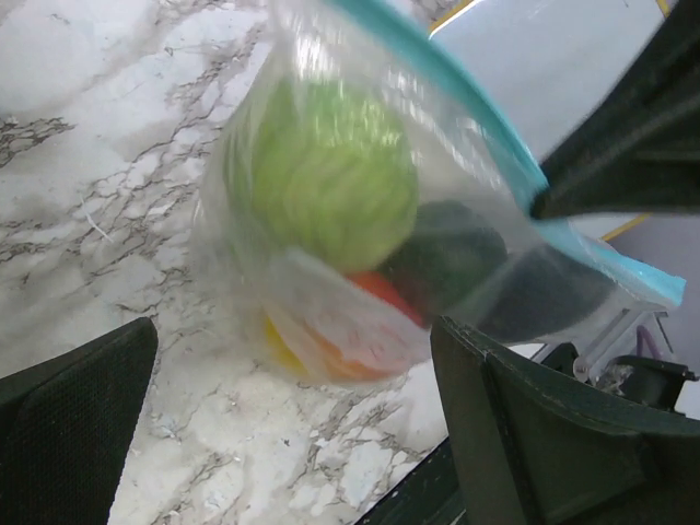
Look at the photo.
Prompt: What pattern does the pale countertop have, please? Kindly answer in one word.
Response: Marbled

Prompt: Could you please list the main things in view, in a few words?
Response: Clear bag, colourful food-like items, pale surface, dark gripper fingers

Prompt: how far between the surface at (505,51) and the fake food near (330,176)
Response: It comes to 423mm.

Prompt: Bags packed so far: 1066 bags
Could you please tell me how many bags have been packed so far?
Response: So far, 1066 bags have been packed.

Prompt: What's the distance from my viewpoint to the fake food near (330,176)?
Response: 166mm, roughly.

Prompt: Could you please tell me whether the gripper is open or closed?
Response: The gripper is open.

